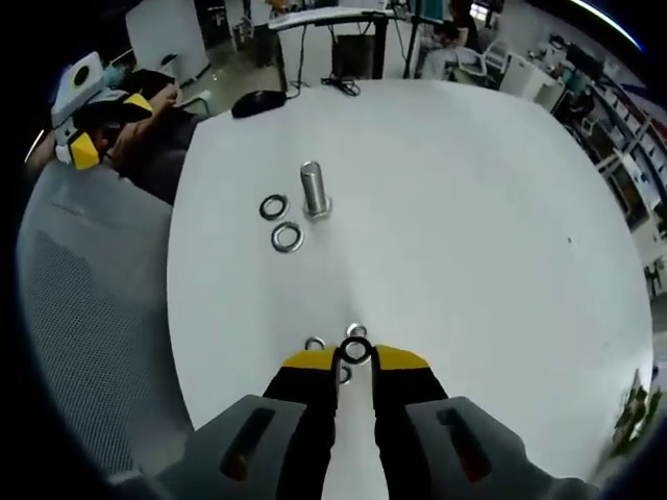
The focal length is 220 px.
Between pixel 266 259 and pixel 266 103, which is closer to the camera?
pixel 266 259

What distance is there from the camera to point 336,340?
0.617ft

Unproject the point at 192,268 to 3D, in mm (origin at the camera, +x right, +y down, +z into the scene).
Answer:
(-186, 23, 213)

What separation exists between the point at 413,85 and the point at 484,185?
0.323 m

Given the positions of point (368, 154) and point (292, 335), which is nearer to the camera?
point (292, 335)

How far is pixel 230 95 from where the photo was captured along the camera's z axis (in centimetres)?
193.3

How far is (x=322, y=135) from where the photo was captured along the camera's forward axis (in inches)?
11.89

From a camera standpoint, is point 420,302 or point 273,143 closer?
point 420,302

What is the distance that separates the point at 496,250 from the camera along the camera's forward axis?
227 millimetres

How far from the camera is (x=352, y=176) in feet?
0.871

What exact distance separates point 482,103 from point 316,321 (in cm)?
60.5

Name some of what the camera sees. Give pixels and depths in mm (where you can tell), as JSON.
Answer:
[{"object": "white table", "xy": [459, 208], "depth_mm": 249}, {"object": "black mouse", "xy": [257, 101], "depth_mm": 326}, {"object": "large threaded stud", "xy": [314, 191], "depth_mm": 200}, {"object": "small dark washer", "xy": [355, 351]}]

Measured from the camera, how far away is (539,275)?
0.697 feet

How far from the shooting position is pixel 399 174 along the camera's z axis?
26.9 cm

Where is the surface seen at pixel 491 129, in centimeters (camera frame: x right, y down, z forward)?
(29.6, -24.9, 34.1)

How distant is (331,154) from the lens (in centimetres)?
28.3

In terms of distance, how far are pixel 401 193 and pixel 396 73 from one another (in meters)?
1.999

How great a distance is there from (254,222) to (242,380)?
173mm
